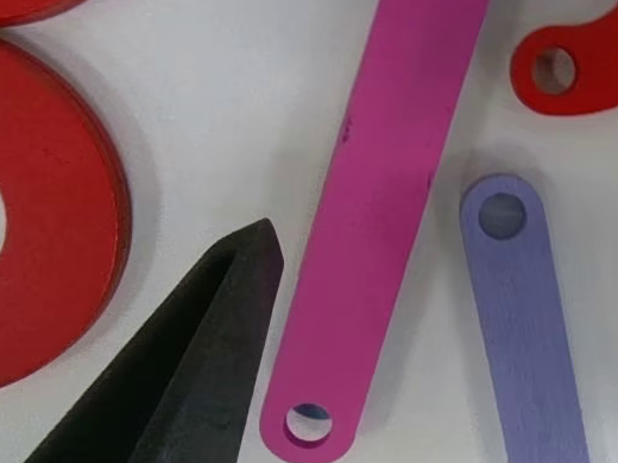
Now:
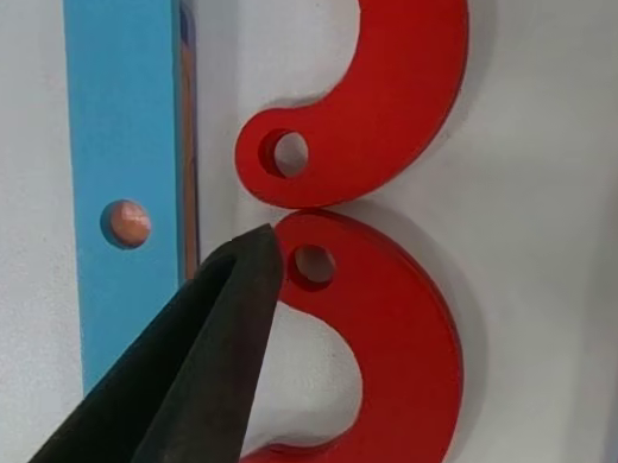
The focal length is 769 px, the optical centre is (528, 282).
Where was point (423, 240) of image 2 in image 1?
[96, 83]
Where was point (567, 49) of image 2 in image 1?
out of view
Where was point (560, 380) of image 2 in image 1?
hidden
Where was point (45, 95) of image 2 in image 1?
out of view
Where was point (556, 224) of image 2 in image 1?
[243, 87]
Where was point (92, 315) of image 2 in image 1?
out of view
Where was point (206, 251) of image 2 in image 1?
out of view
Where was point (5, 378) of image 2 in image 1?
out of view
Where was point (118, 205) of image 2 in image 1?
out of view
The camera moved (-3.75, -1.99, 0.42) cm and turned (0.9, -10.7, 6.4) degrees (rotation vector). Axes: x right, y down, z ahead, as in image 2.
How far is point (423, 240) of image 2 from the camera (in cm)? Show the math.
Match in image 1: (96, 83)
Lens distortion: small
Without the rotation = (96, 83) rotated by (-0.9, 10.7, -6.4) degrees = (253, 149)
Parallax in x = 253 - 423 = -170 px
Pixels from centre = 253 - 528 = -275 px
Depth = (focal length · move right - pixels from centre · move ahead) / parallax = (769 · (-3.75) - (-275) · 0.42) / (-170) = (-2883.75 - (-115.5)) / (-170) = -2768.25 / (-170) = 16.3 cm
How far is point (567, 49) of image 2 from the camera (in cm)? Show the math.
Match in image 1: out of view, so can't triangulate
Depth ≈ 15.2 cm
